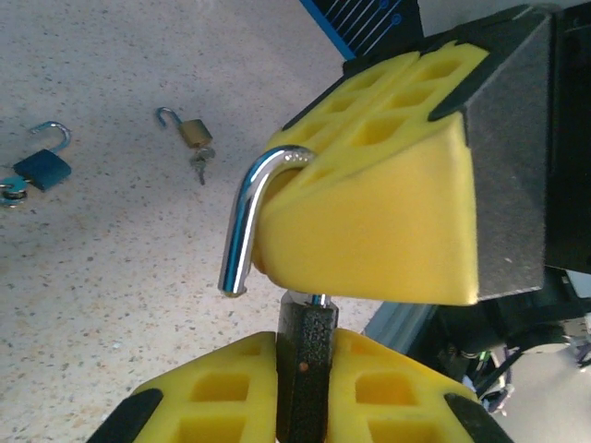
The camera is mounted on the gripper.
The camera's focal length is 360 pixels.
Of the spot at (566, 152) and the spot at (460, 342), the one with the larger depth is the spot at (460, 342).
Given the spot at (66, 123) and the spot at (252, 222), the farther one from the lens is the spot at (66, 123).
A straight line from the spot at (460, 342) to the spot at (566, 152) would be 373 millimeters long.
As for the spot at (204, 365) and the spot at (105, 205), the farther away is the spot at (105, 205).
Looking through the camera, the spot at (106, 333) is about 233 millimeters away.
